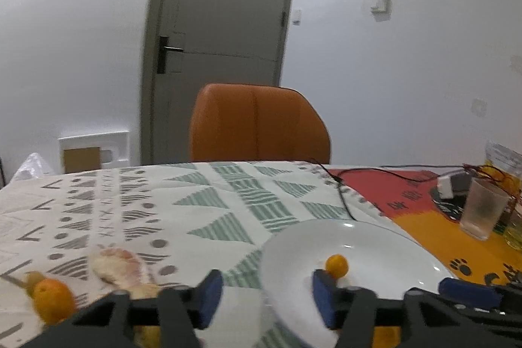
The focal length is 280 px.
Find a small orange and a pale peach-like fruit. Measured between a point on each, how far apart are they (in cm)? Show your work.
Small orange: at (337, 265), depth ≈ 26.4 cm
Pale peach-like fruit: at (117, 264), depth ≈ 23.6 cm
Gap in the image plane ≈ 21.2 cm
Depth gap = 26.4 - 23.6 = 2.8 cm
Distance = √(gap in the image plane² + depth gap²) = √(21.2² + 2.8²) = 21.4 cm
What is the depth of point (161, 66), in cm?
137.0
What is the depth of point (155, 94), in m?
1.436
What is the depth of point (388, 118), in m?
0.989
